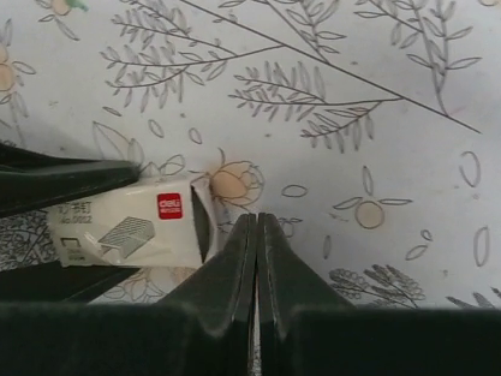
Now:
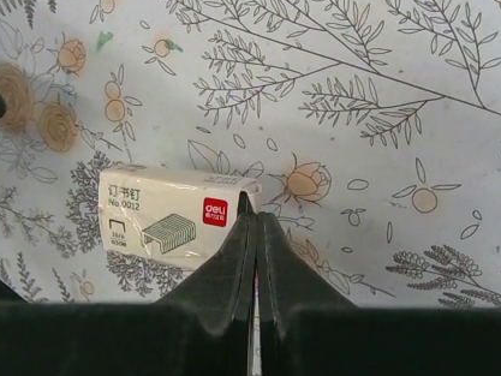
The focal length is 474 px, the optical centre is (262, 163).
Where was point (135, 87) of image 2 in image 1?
[26, 50]
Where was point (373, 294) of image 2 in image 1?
hidden
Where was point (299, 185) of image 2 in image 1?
[226, 186]
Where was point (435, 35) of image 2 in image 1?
[398, 23]
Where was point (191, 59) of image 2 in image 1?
[98, 22]
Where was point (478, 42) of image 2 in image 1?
[447, 37]
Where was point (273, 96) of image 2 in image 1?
[199, 78]
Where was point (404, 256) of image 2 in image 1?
[341, 274]
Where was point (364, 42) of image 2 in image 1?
[313, 23]
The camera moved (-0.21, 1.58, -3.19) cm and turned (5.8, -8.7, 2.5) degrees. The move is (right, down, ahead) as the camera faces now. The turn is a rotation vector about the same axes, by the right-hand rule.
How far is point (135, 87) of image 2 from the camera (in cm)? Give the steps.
In image 1: (26, 50)
Lens distortion: small
With the camera's turn undone = (26, 50) rotated by (-5.8, 8.7, -2.5) degrees = (110, 113)
Shift in y = 113 - 87 = 26 px
Pixels from centre = 113 - 163 = -50 px
Depth = (focal length · move down - pixels from centre · move ahead) / shift = (474 · 1.58 - (-50) · (-3.19)) / 26 = (748.92 - 159.5) / 26 = 589.42 / 26 = 22.7 cm
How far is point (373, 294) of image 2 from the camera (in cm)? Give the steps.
In image 1: hidden, so can't triangulate
Depth ≈ 18.9 cm
